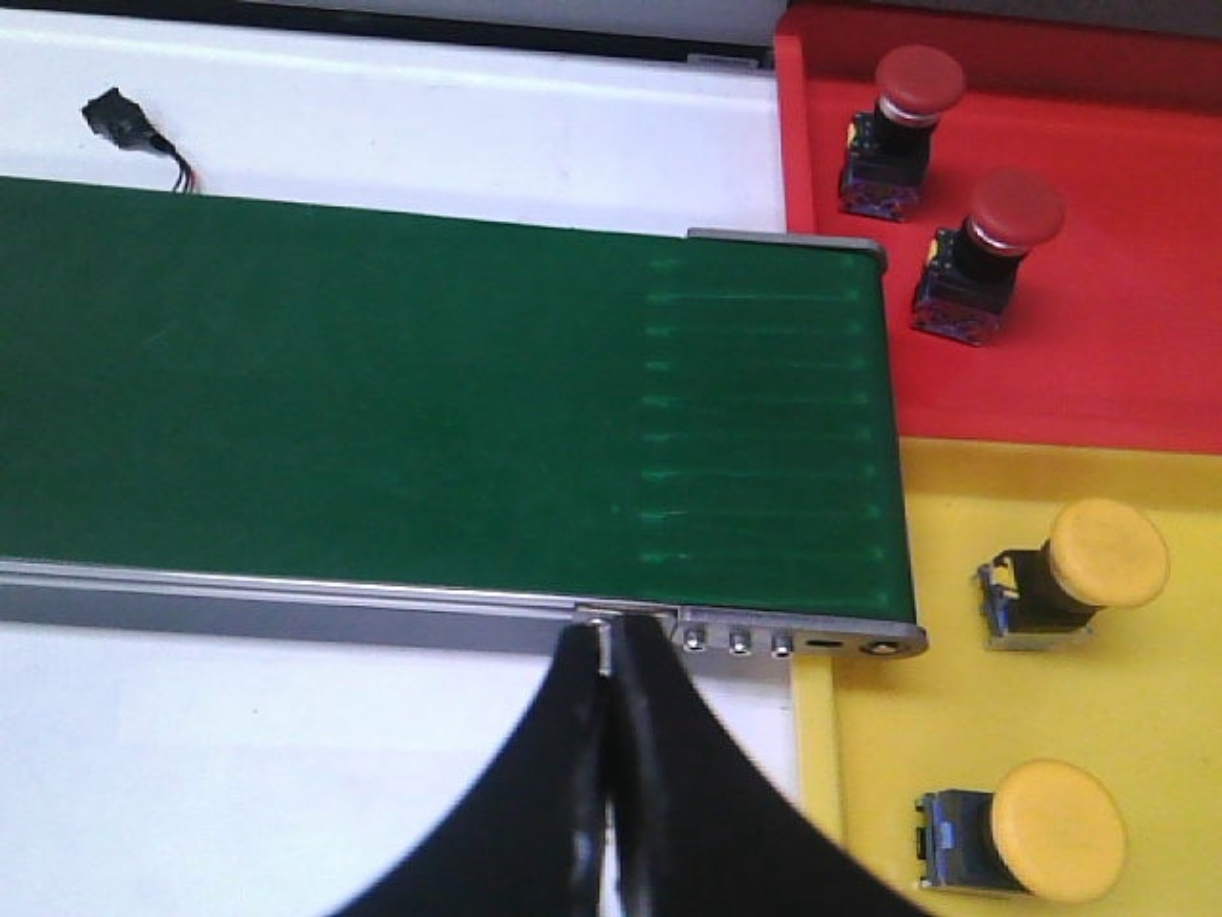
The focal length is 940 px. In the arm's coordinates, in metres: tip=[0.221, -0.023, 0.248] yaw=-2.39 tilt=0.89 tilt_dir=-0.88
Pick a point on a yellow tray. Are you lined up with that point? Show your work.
Yellow tray: at (1121, 705)
Going straight down, the gripper lands at: (572, 881)
Error right in the picture ≈ 0.207 m
Error up in the picture ≈ 0.060 m
Picture right, in the arm's axes = (cos(yaw), sin(yaw)) = (cos(-2.39), sin(-2.39)) = (-0.731, -0.683)
Picture up, in the arm's axes = (-sin(yaw), cos(yaw)) = (0.683, -0.731)
Move = error right · picture right + error up · picture up = 0.207 · (-0.731, -0.683) + 0.060 · (0.683, -0.731) = (-0.110, -0.185) m
New position = tip + move = (0.221, -0.023) + (-0.110, -0.185) = (0.111, -0.208) m
Length of the move = √((-0.110)² + (-0.185)²) = 0.215 m
Lined up (within 0.02 m)? 0.215 ≥ 0.02, so no
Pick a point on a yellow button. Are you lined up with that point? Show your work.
Yellow button: at (1054, 820)
Going straight down, the gripper lands at: (572, 881)
Error right in the picture ≈ 0.133 m
Error up in the picture ≈ 0.009 m
Picture right, in the arm's axes = (cos(yaw), sin(yaw)) = (cos(-2.39), sin(-2.39)) = (-0.731, -0.683)
Picture up, in the arm's axes = (-sin(yaw), cos(yaw)) = (0.683, -0.731)
Move = error right · picture right + error up · picture up = 0.133 · (-0.731, -0.683) + 0.009 · (0.683, -0.731) = (-0.091, -0.097) m
New position = tip + move = (0.221, -0.023) + (-0.091, -0.097) = (0.130, -0.120) m
Length of the move = √((-0.091)² + (-0.097)²) = 0.133 m
Lined up (within 0.02 m)? 0.133 ≥ 0.02, so no
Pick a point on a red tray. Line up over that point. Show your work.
Red tray: at (1104, 358)
Going straight down, the gripper lands at: (572, 881)
Error right in the picture ≈ 0.240 m
Error up in the picture ≈ 0.216 m
Picture right, in the arm's axes = (cos(yaw), sin(yaw)) = (cos(-2.39), sin(-2.39)) = (-0.731, -0.683)
Picture up, in the arm's axes = (-sin(yaw), cos(yaw)) = (0.683, -0.731)
Move = error right · picture right + error up · picture up = 0.240 · (-0.731, -0.683) + 0.216 · (0.683, -0.731) = (-0.028, -0.322) m
New position = tip + move = (0.221, -0.023) + (-0.028, -0.322) = (0.193, -0.345) m
Length of the move = √((-0.028)² + (-0.322)²) = 0.323 m
Lined up before moving (within 0.02 m)? 0.323 ≥ 0.02, so no
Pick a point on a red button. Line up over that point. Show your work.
Red button: at (919, 77)
Going straight down, the gripper lands at: (572, 881)
Error right in the picture ≈ 0.141 m
Error up in the picture ≈ 0.302 m
Picture right, in the arm's axes = (cos(yaw), sin(yaw)) = (cos(-2.39), sin(-2.39)) = (-0.731, -0.683)
Picture up, in the arm's axes = (-sin(yaw), cos(yaw)) = (0.683, -0.731)
Move = error right · picture right + error up · picture up = 0.141 · (-0.731, -0.683) + 0.302 · (0.683, -0.731) = (0.103, -0.317) m
New position = tip + move = (0.221, -0.023) + (0.103, -0.317) = (0.324, -0.340) m
Length of the move = √(0.103² + (-0.317)²) = 0.333 m
Lined up before moving (within 0.02 m)? 0.333 ≥ 0.02, so no
